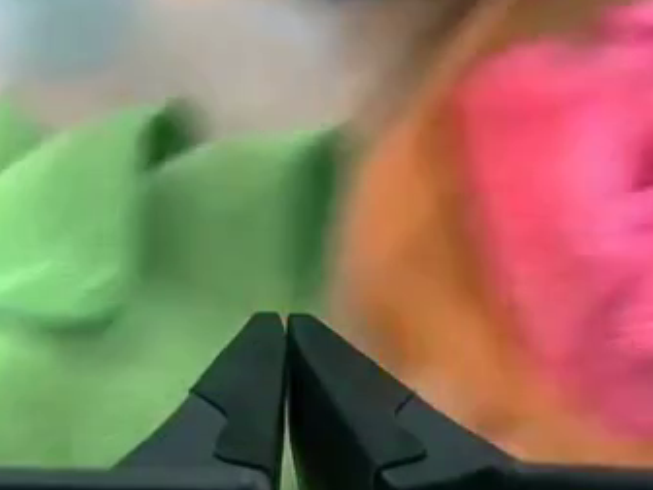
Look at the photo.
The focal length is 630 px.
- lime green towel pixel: column 53, row 251
